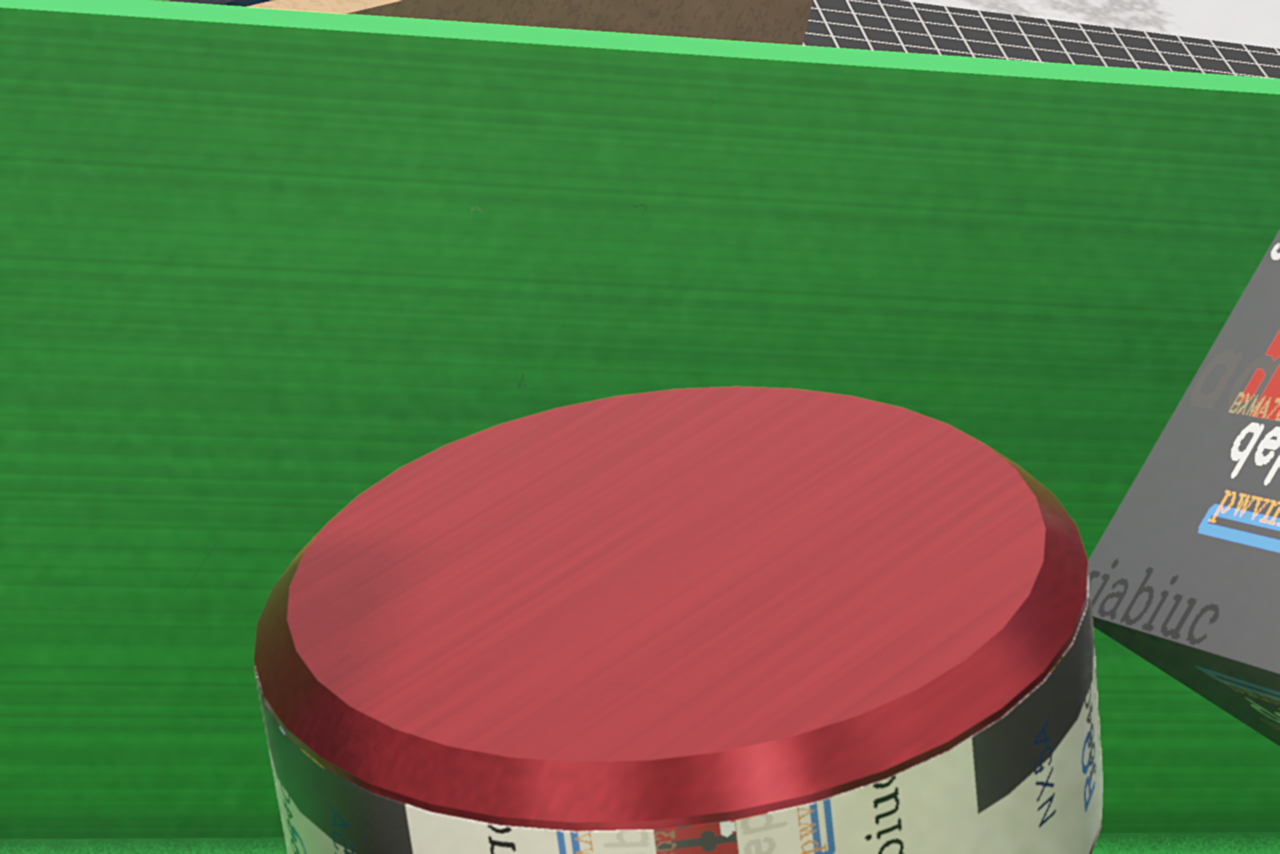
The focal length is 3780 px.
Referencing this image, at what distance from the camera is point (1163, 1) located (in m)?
3.754

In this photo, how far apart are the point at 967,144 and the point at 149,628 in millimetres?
122

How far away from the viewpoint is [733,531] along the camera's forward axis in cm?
38.5

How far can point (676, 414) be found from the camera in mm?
411

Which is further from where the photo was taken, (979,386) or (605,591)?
(979,386)

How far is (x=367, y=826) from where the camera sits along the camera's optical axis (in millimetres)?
361

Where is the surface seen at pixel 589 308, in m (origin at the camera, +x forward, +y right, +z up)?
(0.482, -0.006, 0.015)

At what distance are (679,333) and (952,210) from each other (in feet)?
0.128

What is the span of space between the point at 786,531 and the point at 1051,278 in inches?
4.95

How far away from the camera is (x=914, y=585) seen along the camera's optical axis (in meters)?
0.371

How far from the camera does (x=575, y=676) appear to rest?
0.363 m

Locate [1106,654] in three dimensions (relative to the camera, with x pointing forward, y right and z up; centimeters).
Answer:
(53.3, 6.6, -3.2)

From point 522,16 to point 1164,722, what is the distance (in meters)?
0.164

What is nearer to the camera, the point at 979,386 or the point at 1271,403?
the point at 1271,403

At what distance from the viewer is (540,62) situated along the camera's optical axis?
463 millimetres

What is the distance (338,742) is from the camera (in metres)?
0.362

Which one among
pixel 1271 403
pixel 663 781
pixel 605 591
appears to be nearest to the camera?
pixel 663 781

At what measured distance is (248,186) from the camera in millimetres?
460

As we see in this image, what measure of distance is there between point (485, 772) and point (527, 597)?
0.031 meters

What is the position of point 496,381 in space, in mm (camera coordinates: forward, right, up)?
(483, -18, 6)

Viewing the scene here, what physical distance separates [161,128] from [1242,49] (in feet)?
1.544

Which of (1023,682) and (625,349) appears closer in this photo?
(1023,682)

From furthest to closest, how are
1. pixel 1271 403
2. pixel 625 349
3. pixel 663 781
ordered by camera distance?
1. pixel 625 349
2. pixel 1271 403
3. pixel 663 781
